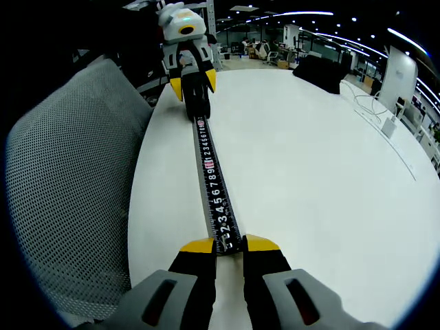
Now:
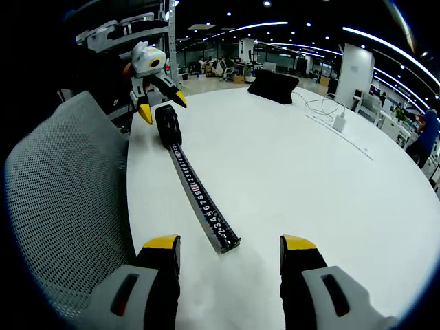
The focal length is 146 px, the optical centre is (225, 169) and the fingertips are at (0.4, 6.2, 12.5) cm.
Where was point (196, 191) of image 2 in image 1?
[209, 169]
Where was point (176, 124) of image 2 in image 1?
[204, 93]
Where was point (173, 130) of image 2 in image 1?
[200, 99]
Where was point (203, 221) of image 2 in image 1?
[207, 208]
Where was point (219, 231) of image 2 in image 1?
[223, 227]
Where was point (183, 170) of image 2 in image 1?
[201, 141]
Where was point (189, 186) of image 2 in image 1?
[202, 162]
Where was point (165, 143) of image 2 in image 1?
[190, 114]
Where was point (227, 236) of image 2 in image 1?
[230, 237]
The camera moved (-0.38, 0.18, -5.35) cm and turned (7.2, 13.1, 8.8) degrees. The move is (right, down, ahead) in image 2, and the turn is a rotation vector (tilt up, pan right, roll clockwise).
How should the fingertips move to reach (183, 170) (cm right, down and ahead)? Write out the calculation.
Match in image 1: (201, 141)
Lens distortion: too large to triangulate
Depth ≈ 23.8 cm
Right of the camera ≈ -7.2 cm
Down from the camera ≈ 0.2 cm
Offset = (right, down, depth) - fingertips = (-7.2, 0.2, 23.8) - (0.4, 6.2, 12.5) = (-7.6, -6.0, 11.3) cm
Between the fingers? no
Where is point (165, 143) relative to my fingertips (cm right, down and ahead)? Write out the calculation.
Match in image 1: (190, 114)
Lens distortion: too large to triangulate
Depth ≈ 29.9 cm
Right of the camera ≈ -13.3 cm
Down from the camera ≈ -5.7 cm
Offset = (right, down, depth) - fingertips = (-13.3, -5.7, 29.9) - (0.4, 6.2, 12.5) = (-13.7, -11.9, 17.4) cm
Between the fingers? no
